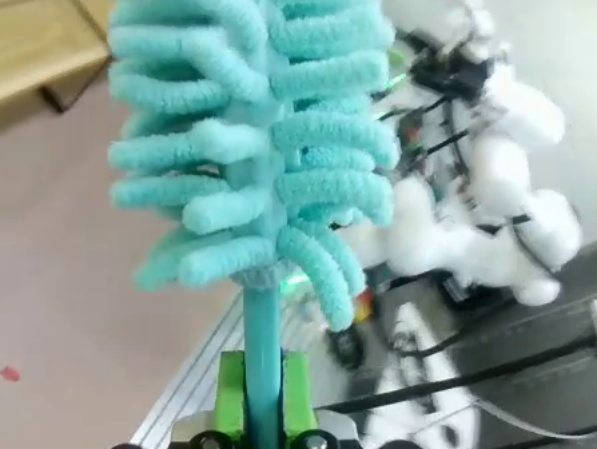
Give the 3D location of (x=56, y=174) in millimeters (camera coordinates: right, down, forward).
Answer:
(-349, -77, 641)

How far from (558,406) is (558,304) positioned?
1.05 meters

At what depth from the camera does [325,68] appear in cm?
10.2

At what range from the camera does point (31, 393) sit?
489 mm

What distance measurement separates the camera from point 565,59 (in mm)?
3099

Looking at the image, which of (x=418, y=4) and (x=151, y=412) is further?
(x=418, y=4)

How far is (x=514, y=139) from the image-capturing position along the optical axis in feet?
2.50

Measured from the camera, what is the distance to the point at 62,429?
500 millimetres

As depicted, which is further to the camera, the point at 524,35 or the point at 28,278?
the point at 524,35

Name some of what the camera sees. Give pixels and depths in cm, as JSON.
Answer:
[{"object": "fluffy chenille duster", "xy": [250, 128], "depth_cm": 10.0}]

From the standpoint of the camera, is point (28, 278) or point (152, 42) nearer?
point (152, 42)

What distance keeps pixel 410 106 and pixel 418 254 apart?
1.25m

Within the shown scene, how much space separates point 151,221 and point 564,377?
124.02 inches

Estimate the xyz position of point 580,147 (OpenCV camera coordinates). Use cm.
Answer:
(225.1, -63.8, 339.3)

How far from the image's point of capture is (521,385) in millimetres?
3090

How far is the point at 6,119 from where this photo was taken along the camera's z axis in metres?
0.60

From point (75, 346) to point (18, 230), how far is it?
6.75 inches

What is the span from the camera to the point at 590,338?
0.60 m
